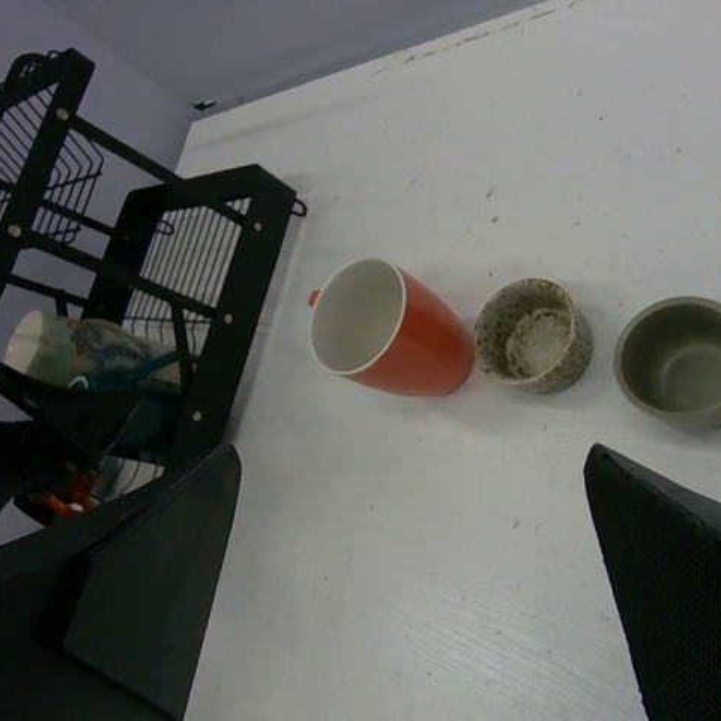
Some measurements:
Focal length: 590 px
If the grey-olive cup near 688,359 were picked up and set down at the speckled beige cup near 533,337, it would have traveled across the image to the left.
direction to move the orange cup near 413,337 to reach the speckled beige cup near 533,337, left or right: right
